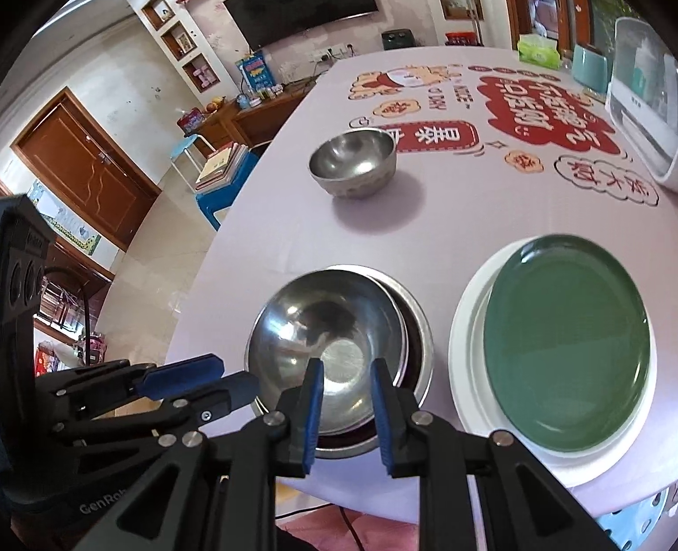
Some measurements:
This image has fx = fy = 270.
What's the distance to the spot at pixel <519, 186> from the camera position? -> 27.0 centimeters
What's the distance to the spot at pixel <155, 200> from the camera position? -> 274.3 centimeters
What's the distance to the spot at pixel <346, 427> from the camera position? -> 14.8 centimeters
